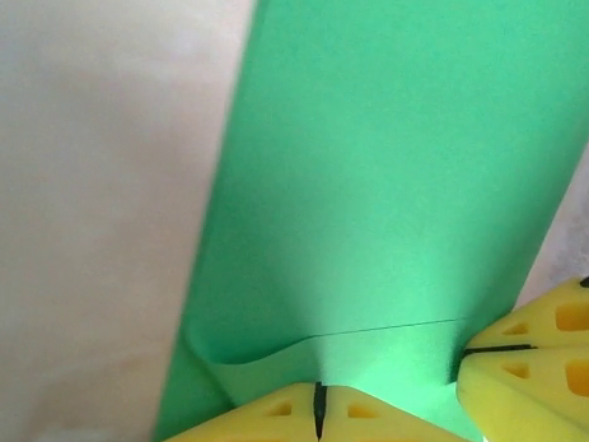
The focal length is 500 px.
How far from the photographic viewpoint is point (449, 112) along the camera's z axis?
0.089m

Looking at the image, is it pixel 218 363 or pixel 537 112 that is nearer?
pixel 218 363

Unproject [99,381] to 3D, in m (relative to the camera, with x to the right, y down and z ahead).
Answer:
(-0.026, 0.021, 0.067)

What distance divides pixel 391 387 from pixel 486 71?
2.71 inches

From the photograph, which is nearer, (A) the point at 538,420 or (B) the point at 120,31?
(B) the point at 120,31

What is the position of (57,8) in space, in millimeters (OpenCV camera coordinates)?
(-23, -21, 50)

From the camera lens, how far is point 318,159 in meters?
0.075

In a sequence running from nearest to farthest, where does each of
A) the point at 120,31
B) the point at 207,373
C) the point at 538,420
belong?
the point at 120,31
the point at 207,373
the point at 538,420

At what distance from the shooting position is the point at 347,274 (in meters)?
0.088

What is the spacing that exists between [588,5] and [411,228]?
63 millimetres

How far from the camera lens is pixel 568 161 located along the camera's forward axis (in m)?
0.121

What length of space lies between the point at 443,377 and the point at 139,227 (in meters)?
0.090

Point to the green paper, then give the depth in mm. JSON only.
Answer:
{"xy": [425, 149], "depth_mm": 88}

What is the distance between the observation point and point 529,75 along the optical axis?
99 mm

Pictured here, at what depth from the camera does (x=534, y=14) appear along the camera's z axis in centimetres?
9.4

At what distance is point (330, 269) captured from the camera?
0.085 metres

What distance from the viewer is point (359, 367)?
0.100m
